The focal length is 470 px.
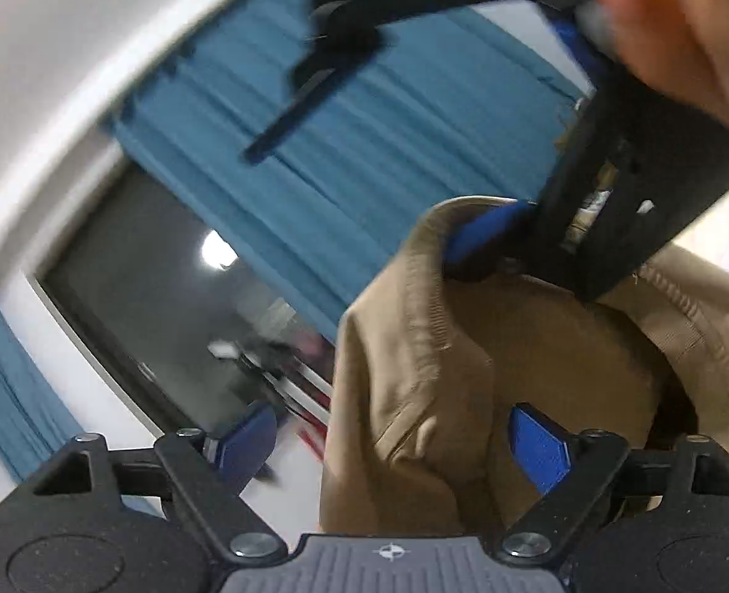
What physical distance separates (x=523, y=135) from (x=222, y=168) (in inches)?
49.71

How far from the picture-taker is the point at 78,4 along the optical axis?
4.612 feet

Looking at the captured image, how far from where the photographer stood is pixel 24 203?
1697mm

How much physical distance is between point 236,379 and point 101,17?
175.0 centimetres

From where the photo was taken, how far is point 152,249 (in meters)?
1.922

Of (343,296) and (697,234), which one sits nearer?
(697,234)

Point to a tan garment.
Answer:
(437,362)

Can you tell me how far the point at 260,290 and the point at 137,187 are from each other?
818 mm

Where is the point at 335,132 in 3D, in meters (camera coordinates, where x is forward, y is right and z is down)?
(1.810, -0.122, -0.668)

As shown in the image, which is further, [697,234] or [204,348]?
[204,348]

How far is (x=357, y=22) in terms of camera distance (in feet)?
0.366

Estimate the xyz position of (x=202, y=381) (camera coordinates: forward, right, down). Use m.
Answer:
(1.850, -0.687, 0.355)

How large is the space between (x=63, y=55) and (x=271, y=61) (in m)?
0.987

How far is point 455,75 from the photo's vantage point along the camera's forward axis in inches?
72.64

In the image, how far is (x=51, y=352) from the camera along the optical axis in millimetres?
1753

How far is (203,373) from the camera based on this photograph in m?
1.855

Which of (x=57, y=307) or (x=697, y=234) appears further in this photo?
(x=57, y=307)

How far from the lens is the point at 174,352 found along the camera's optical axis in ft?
6.134
